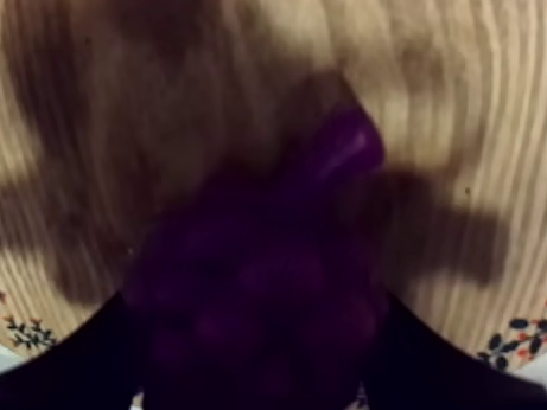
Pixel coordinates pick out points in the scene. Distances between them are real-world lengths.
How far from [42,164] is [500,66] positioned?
4.93 inches

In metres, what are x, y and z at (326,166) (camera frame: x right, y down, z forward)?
(0.011, -0.008, 0.094)

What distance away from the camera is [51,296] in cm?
14.4

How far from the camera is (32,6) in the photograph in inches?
3.82

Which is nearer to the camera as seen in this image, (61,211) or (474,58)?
(474,58)

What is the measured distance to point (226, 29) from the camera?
100 millimetres

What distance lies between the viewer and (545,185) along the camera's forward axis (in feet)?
0.366

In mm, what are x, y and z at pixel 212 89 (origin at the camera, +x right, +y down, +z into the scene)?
(-14, -28, 108)

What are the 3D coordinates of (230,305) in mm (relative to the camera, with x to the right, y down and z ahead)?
(-9, 20, 91)

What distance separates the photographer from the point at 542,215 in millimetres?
116

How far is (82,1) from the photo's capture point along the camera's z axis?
3.81 inches

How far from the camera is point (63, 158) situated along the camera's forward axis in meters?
0.120

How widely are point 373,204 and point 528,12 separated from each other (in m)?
0.065

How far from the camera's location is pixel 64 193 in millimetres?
125

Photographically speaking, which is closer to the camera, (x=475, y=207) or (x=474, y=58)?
(x=474, y=58)

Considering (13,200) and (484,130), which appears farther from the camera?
(13,200)

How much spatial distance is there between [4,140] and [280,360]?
0.322 ft

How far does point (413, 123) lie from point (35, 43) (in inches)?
3.87

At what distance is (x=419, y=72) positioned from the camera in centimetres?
10.2

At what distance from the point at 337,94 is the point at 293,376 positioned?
65mm

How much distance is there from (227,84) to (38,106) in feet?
0.173
